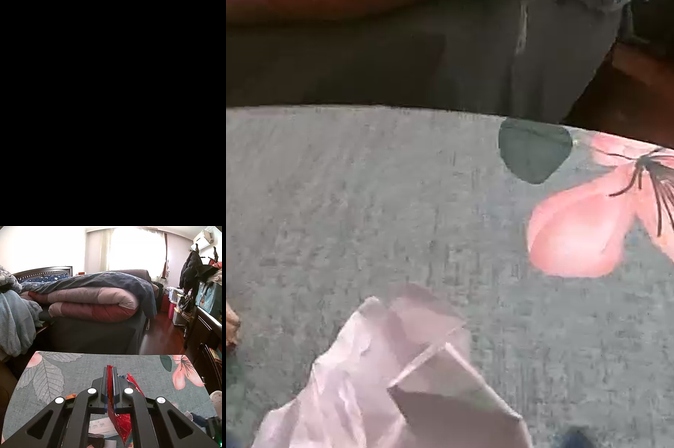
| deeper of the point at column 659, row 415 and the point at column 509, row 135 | The point at column 509, row 135 |
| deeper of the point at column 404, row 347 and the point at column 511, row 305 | The point at column 511, row 305 |
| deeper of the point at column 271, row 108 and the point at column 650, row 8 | The point at column 650, row 8 |
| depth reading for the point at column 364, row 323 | 144 mm |
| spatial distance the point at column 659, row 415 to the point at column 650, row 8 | 2605 mm |
